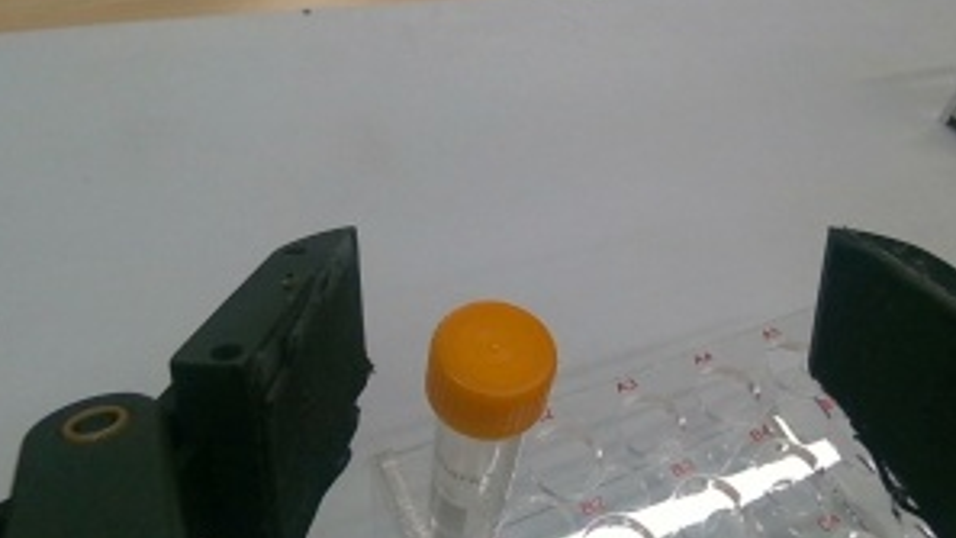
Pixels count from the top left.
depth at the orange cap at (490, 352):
4 inches.
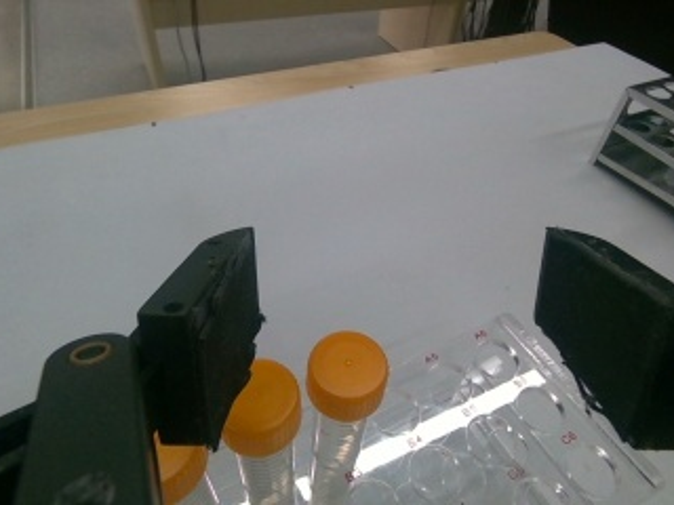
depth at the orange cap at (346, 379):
4 inches.
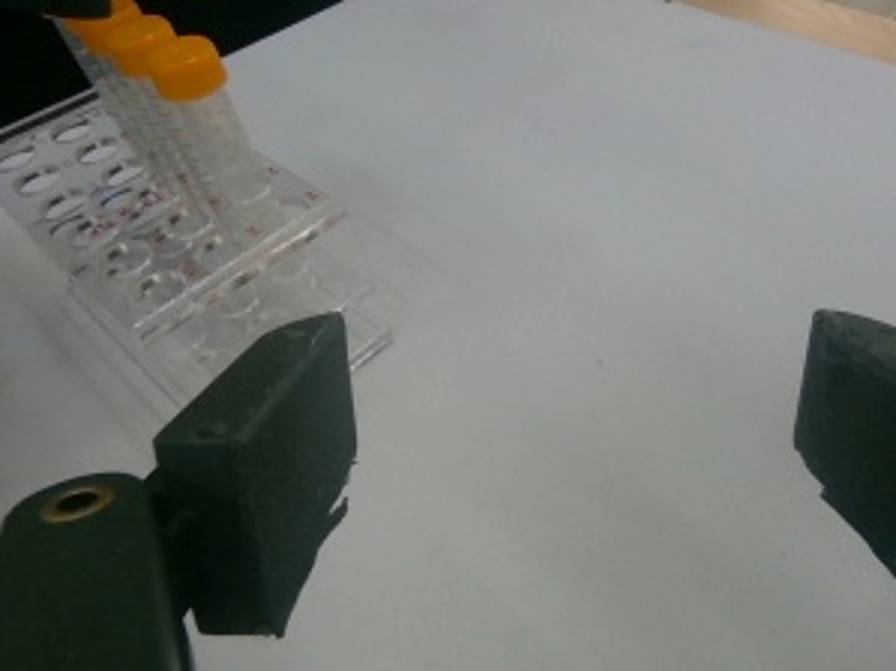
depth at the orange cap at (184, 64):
8 inches.
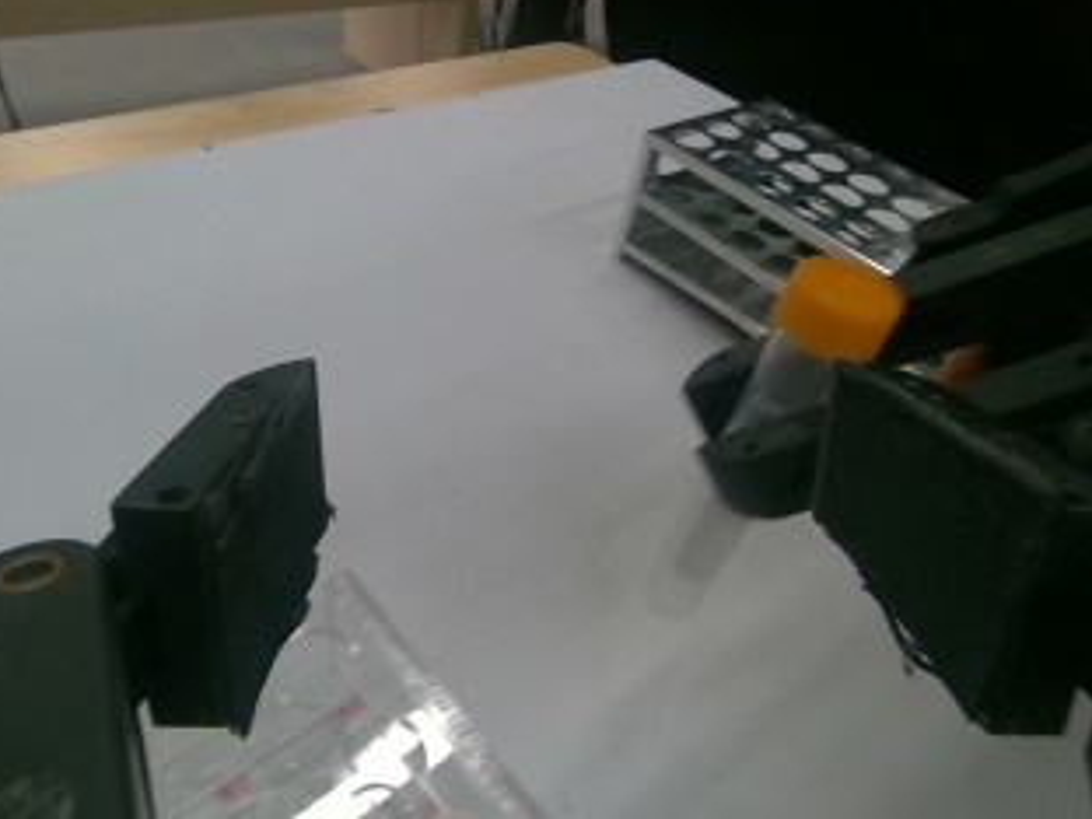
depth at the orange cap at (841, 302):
5 inches.
